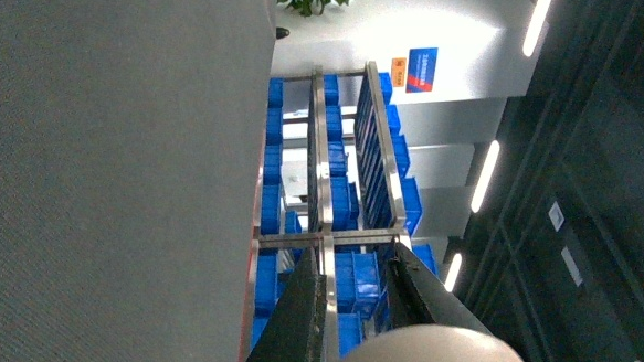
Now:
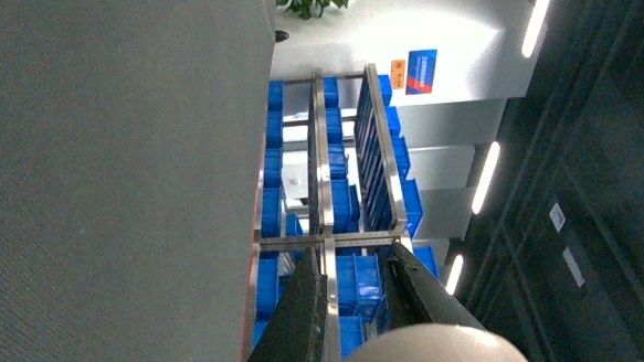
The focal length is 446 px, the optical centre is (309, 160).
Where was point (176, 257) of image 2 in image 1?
[175, 254]
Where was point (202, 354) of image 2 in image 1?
[201, 351]
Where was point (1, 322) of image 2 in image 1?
[0, 318]
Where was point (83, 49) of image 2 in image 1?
[84, 43]
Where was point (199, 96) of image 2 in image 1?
[199, 92]
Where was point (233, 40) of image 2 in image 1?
[234, 36]
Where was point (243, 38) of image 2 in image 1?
[244, 34]
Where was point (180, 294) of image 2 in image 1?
[179, 290]
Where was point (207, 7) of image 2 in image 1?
[208, 3]
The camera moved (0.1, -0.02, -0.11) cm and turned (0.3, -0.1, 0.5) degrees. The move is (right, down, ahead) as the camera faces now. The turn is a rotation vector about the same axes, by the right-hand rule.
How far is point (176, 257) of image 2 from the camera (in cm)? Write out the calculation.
Same point in image 1: (175, 254)
Lens distortion: small
With the camera's turn undone = (175, 254) rotated by (-0.3, 0.1, -0.5) degrees = (177, 258)
Parallax in x = 177 - 176 = 1 px, too small to triangulate
Depth ≈ 45.7 cm
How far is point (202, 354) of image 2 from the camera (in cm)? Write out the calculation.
Same point in image 1: (201, 351)
Lens distortion: small
With the camera's turn undone = (201, 351) rotated by (-0.3, 0.1, -0.5) degrees = (203, 355)
Parallax in x = 203 - 202 = 1 px, too small to triangulate
Depth ≈ 53.7 cm
